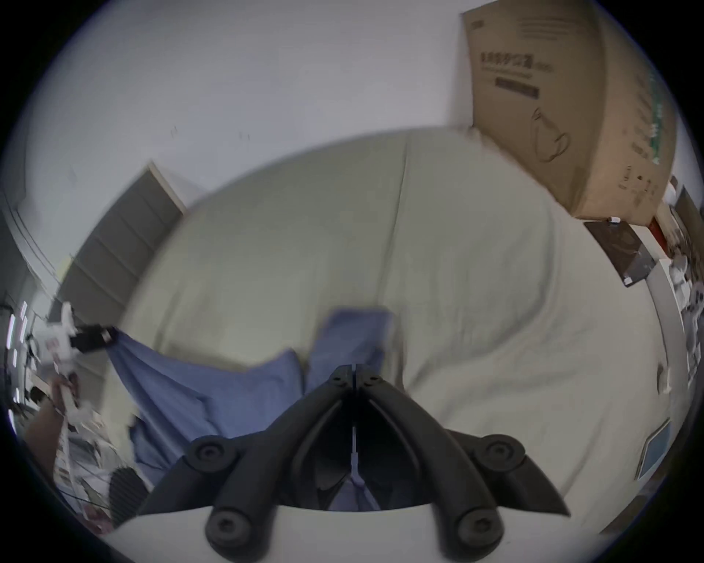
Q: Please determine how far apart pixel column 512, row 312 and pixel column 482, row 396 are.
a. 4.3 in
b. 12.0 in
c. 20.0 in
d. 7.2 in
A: a
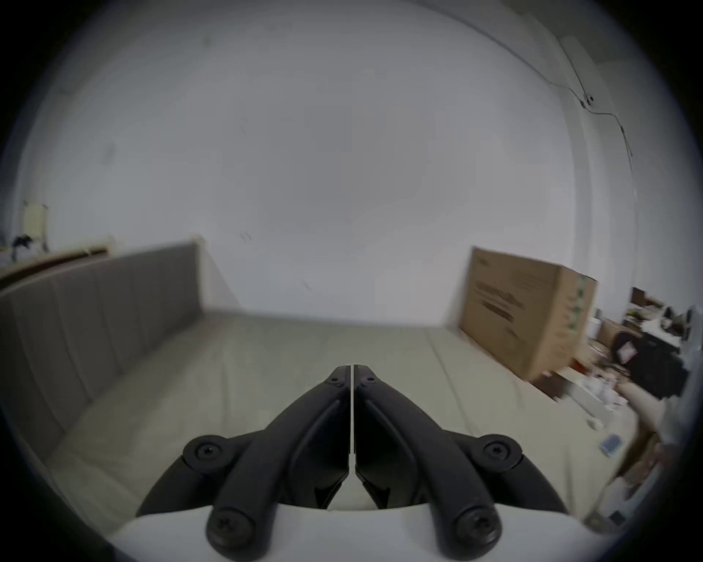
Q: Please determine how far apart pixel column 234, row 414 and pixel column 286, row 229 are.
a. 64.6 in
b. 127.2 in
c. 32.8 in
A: c
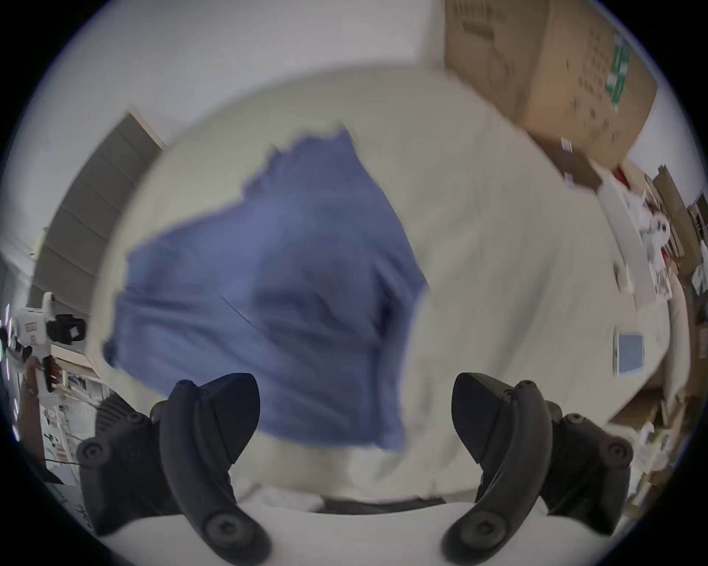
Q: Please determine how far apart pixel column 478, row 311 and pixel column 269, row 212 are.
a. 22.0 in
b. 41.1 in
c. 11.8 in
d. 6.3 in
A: c
